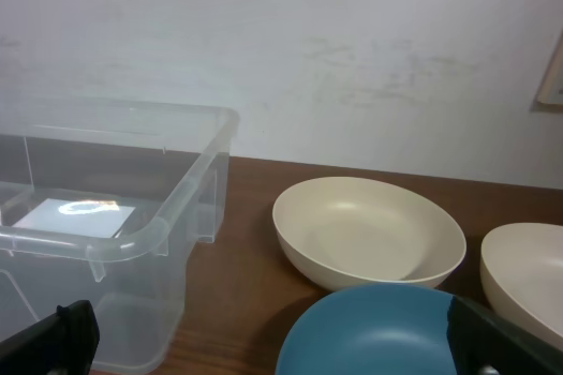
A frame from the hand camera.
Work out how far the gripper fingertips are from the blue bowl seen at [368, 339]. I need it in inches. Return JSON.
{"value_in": 8.7}
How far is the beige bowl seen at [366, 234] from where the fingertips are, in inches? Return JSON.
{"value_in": 14.2}
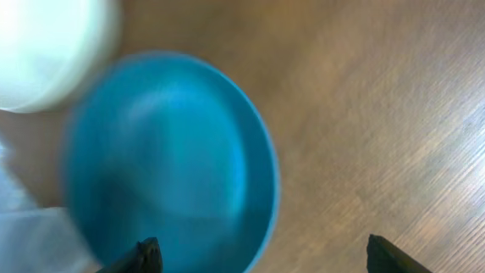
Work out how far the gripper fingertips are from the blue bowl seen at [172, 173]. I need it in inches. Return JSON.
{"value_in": 7.5}
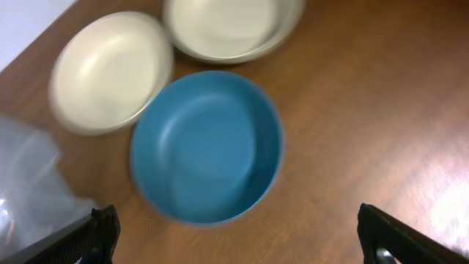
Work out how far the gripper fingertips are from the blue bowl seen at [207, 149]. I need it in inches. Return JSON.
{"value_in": 10.1}
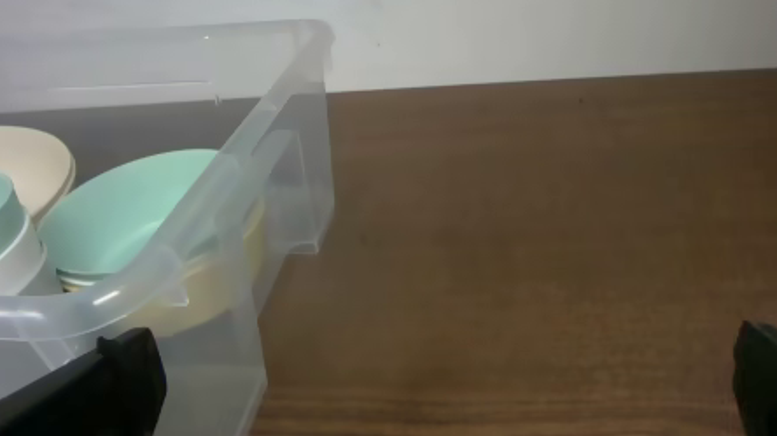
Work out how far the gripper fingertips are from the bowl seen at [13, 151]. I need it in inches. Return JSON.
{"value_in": 17.1}
